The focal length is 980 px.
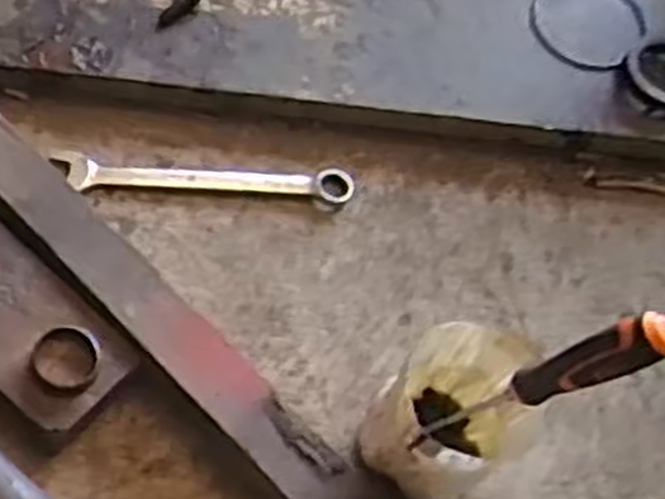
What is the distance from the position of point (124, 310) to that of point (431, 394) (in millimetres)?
241

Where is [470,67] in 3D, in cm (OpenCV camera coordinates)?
(10.9, -15.4, 91.5)

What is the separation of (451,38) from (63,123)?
0.35 metres

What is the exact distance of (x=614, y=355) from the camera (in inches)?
24.19

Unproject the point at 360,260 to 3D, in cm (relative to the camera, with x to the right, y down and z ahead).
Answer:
(1.8, 1.0, 82.8)

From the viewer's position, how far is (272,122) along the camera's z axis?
896mm

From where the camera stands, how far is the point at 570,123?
0.91 metres

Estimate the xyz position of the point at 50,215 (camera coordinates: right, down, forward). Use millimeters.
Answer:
(-216, -28, 730)

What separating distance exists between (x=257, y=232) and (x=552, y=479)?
294mm

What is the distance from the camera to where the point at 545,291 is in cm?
84.9

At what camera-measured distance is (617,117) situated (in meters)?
0.93

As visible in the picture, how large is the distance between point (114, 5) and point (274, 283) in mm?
288

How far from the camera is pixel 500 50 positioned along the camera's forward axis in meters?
0.94

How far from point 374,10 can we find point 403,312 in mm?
286

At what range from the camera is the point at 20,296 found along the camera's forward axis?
27.63 inches

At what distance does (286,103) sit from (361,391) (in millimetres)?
257

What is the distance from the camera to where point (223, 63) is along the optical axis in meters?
0.85

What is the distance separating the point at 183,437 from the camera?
73.8 cm
